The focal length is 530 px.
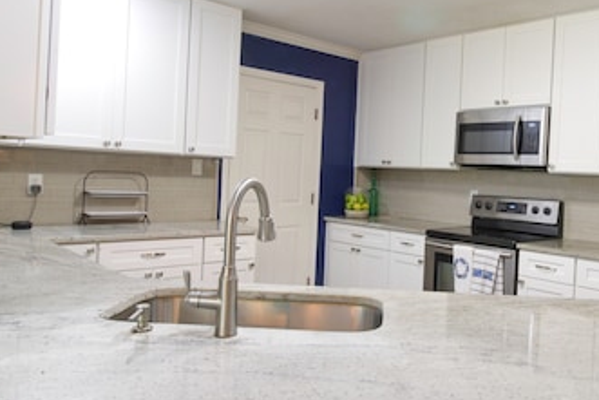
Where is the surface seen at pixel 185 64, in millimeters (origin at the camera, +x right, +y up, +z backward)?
(-715, 889, -3592)

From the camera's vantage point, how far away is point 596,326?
1.29 metres

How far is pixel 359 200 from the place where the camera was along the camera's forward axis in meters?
4.78

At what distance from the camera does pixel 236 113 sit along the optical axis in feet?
12.6

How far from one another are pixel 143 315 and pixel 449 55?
11.3ft

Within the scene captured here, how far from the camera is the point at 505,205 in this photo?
3.92 metres

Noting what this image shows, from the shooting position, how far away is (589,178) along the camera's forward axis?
3501 millimetres

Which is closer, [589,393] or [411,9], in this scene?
[589,393]

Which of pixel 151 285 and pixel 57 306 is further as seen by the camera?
pixel 151 285

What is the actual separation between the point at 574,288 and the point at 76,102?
10.1ft

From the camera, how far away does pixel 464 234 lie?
3.57 meters

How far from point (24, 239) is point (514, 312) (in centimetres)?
237

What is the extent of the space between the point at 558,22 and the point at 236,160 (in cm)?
256

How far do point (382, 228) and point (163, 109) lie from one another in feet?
6.04

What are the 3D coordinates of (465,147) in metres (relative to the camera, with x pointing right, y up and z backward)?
(1.27, 0.40, -3.87)

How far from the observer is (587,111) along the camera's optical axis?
124 inches

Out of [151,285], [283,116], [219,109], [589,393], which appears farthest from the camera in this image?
[283,116]

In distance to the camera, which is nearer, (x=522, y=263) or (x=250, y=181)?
(x=250, y=181)

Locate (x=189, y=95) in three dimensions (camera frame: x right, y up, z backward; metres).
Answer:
(-0.70, 0.69, -3.62)

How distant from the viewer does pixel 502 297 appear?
1606 mm

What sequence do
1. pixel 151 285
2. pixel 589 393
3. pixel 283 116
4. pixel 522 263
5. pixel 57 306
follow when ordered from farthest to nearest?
1. pixel 283 116
2. pixel 522 263
3. pixel 151 285
4. pixel 57 306
5. pixel 589 393

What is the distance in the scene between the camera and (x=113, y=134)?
3378 mm

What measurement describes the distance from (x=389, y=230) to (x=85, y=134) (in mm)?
2198
